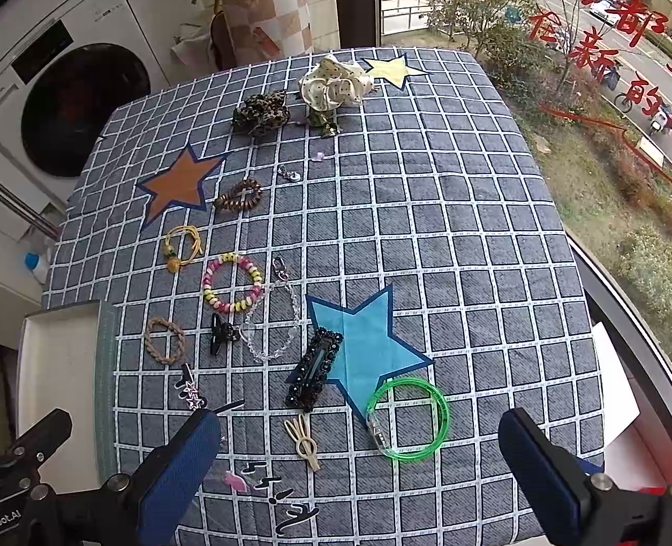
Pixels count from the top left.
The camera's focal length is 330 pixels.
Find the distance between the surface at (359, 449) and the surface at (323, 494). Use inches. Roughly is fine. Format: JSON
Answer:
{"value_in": 2}
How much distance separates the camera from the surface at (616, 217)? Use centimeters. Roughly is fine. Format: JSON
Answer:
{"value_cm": 109}
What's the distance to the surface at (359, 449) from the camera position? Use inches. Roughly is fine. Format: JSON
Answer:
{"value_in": 10}
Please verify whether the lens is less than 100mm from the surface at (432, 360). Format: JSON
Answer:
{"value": false}
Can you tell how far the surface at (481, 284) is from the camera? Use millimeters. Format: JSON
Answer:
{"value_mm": 318}
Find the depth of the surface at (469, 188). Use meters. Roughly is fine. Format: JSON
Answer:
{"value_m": 0.37}
